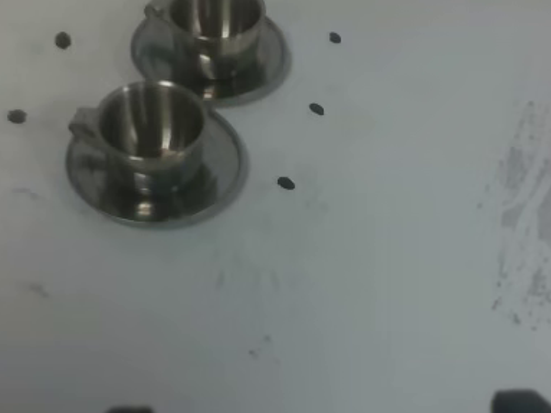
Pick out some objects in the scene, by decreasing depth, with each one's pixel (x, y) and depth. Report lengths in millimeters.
- metal saucer: [151, 43], 536 mm
- metal saucer: [220, 176], 470 mm
- metal cup: [150, 134], 468 mm

